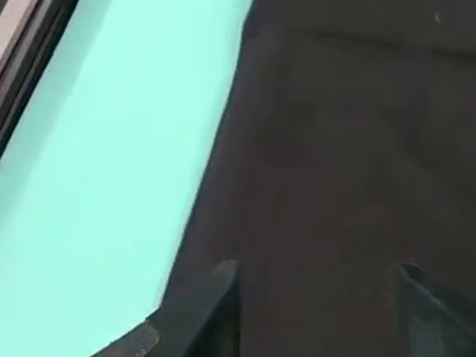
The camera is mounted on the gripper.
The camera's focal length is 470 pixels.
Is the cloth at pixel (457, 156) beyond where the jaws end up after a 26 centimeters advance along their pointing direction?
no
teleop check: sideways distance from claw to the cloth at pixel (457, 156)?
8.8 centimeters to the right
